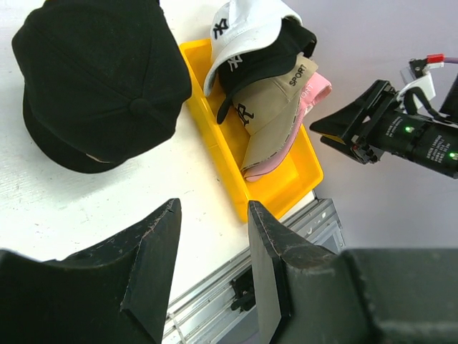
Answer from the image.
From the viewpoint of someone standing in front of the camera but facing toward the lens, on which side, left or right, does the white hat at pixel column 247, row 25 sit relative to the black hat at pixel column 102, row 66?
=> Left
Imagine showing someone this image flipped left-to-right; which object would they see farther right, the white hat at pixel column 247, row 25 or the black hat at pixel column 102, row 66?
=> The black hat
